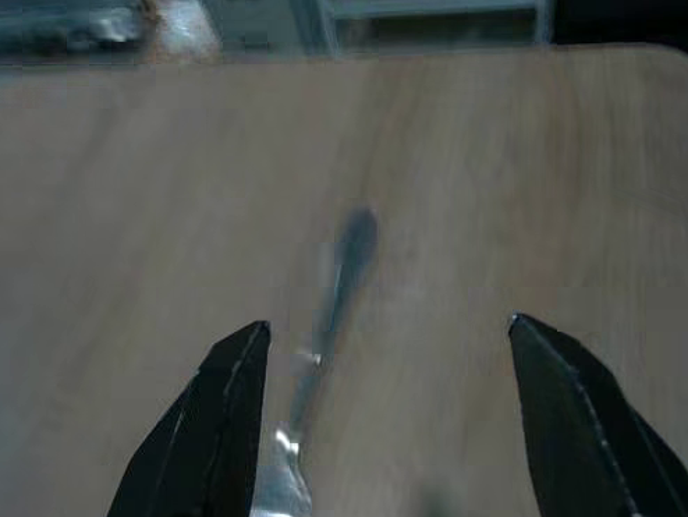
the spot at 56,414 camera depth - 21.4 cm.
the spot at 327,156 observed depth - 27.7 cm.
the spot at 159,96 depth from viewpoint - 35.2 cm.
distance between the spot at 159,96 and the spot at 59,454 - 22.7 cm.
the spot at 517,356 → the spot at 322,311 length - 12.0 cm.
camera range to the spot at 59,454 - 20.2 cm.
